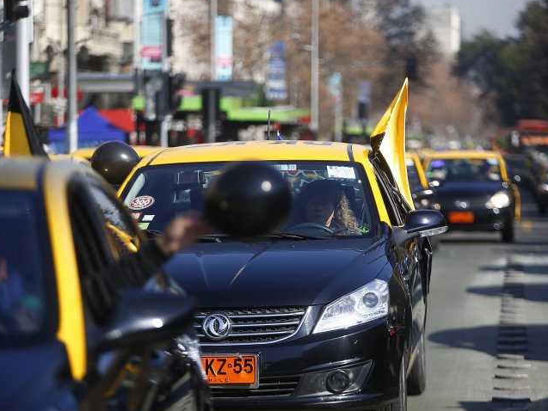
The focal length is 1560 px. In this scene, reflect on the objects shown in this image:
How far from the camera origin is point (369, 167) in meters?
8.74

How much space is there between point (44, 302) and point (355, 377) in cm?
340

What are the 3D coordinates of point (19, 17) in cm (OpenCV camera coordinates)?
(-258, -190, 1588)

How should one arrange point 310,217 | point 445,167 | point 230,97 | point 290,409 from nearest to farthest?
point 290,409
point 310,217
point 445,167
point 230,97

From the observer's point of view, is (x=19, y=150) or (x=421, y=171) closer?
(x=19, y=150)

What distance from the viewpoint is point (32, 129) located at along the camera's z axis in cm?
823

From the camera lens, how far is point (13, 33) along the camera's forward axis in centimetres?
1761

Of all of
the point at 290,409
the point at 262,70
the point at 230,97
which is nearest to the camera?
the point at 290,409

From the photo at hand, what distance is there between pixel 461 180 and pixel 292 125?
17371 mm

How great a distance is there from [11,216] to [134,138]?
4772 centimetres

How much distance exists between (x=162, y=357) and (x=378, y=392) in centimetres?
271

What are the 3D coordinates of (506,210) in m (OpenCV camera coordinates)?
(4.01, 0.08, 26.99)

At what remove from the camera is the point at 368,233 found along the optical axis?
8.20 meters

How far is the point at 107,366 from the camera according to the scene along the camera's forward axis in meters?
3.80

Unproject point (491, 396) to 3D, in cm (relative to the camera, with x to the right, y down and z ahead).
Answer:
(129, 113, 924)

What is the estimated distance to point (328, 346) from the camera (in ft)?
23.1

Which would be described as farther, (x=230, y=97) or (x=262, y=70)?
(x=262, y=70)

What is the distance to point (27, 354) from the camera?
3.62 metres

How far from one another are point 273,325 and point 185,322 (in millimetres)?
3223

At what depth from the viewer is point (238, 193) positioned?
3855mm

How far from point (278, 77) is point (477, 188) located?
39.4 metres

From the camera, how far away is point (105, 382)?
3.77 meters

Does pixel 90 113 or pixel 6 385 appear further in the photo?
pixel 90 113
